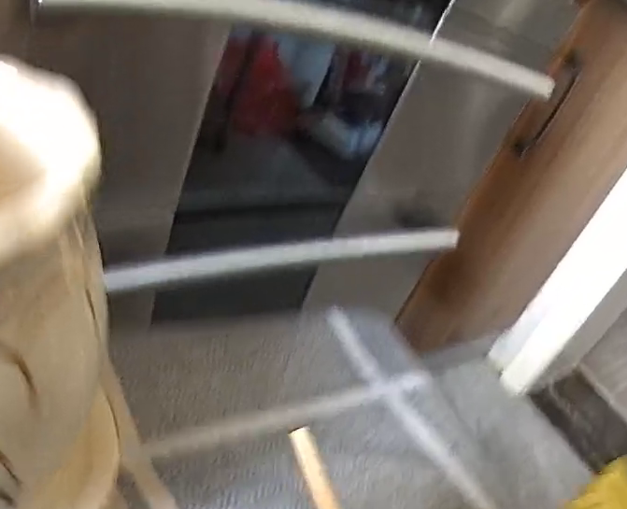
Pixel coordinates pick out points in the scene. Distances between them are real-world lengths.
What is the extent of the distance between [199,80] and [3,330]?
1.102 ft

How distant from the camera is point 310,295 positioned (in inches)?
25.62

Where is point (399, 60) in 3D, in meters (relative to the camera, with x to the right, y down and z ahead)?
(0.070, -0.173, 0.483)

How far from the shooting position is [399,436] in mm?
229

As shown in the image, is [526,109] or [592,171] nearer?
[526,109]

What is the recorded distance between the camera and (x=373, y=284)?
28.15 inches

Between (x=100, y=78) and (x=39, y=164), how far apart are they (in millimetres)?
284

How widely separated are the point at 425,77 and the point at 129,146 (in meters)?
0.274

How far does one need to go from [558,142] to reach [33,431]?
2.525 feet

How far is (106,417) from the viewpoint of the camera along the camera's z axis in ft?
0.538

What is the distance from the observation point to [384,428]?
231 millimetres

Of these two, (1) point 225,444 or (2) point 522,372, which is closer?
(1) point 225,444

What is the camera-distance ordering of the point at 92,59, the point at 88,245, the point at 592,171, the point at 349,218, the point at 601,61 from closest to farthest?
the point at 88,245 → the point at 92,59 → the point at 349,218 → the point at 601,61 → the point at 592,171

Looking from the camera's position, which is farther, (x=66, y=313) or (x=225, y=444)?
(x=225, y=444)

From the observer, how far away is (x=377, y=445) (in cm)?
22.2

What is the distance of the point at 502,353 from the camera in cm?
116.9

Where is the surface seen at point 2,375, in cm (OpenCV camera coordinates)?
(-5.4, 1.8, 8.7)

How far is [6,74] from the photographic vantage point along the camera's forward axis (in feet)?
0.381

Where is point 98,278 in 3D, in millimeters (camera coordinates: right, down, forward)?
(-48, 4, 122)

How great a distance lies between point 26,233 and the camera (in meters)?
0.082

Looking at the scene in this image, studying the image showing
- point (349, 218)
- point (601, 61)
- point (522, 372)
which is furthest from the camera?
point (522, 372)

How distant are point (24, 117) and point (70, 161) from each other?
2.2 centimetres

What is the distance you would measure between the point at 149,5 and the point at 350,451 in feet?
0.829
